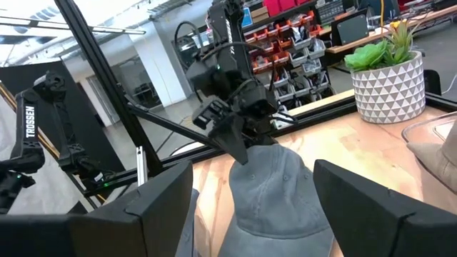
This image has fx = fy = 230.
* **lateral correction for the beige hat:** right
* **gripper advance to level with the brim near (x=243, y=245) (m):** 0.15
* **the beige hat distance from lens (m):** 0.22
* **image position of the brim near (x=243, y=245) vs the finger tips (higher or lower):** lower
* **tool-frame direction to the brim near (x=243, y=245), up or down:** down
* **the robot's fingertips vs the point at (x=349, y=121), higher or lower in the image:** lower
